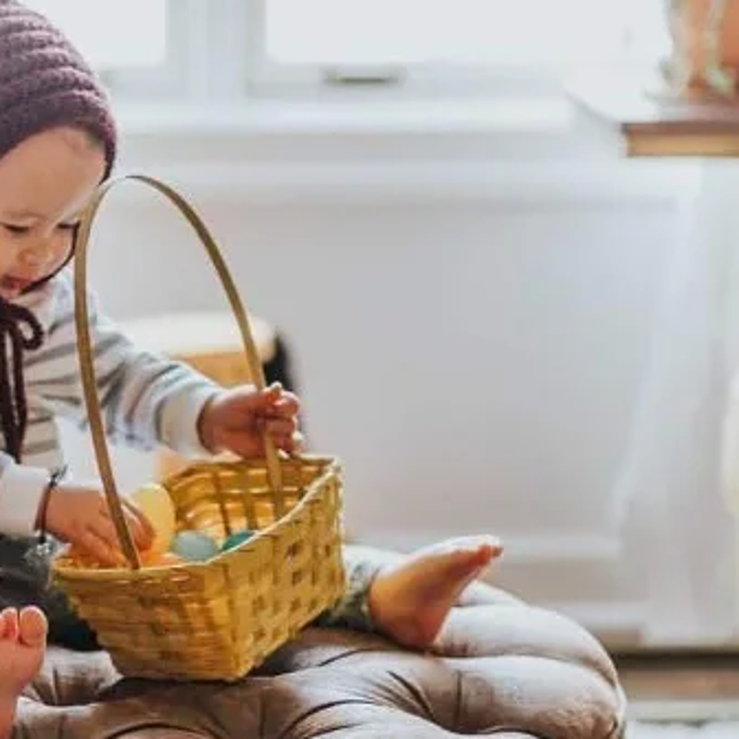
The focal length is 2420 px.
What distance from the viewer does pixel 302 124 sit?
3.35 meters

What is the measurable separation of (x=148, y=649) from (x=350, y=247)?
1.63 metres

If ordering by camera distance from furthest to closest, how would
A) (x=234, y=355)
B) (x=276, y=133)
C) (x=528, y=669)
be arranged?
(x=276, y=133) → (x=234, y=355) → (x=528, y=669)

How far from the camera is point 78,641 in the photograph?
2.00 meters

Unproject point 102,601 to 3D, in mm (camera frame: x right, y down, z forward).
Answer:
(-194, 168, 1749)

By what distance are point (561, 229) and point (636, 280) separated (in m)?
0.13

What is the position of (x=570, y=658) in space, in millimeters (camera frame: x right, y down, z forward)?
(162, 232, 1937)

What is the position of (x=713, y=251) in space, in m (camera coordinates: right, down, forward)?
(0.46, -0.16, 3.27)

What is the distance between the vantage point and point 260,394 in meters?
2.02

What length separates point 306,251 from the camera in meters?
3.35

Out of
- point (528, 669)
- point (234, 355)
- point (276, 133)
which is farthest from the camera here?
point (276, 133)

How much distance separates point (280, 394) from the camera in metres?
2.02

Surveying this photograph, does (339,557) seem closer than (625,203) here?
Yes

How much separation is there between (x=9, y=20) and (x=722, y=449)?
1.55 m

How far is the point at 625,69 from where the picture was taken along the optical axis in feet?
11.5

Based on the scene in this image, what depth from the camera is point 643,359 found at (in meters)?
3.44

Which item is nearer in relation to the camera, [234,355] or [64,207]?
[64,207]

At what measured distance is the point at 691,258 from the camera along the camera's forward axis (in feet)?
10.7

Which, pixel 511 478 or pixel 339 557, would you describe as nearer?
pixel 339 557

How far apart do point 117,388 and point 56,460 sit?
0.09 meters

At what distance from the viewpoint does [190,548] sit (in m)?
2.01

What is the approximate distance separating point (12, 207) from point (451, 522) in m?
1.64

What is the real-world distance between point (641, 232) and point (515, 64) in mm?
316
